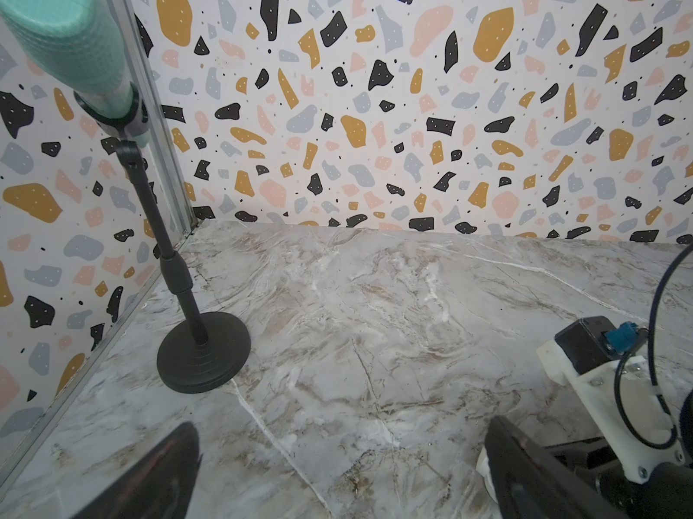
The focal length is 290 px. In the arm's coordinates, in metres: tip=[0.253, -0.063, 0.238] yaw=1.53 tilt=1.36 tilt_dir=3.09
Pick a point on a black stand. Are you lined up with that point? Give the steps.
Black stand: pixel (200, 359)
Going straight down, the gripper lands: below the image
Gap right in the image ≈ -0.162 m
Gap up in the image ≈ 0.183 m
Image right, in the arm's axes = (cos(yaw), sin(yaw)) = (cos(1.53), sin(1.53)) = (0.041, 0.999)
Image up, in the arm's axes = (-sin(yaw), cos(yaw)) = (-0.999, 0.041)
Move = gap right × image right + gap up × image up = -0.162 × (0.041, 0.999) + 0.183 × (-0.999, 0.041) = (-0.189, -0.154) m
Goal = tip + move = (0.253, -0.063) + (-0.189, -0.154) = (0.064, -0.217) m
Length of the move = √((-0.189)² + (-0.154)²) = 0.244 m
Lined up (within 0.02 m)? 0.244 ≥ 0.02, so no
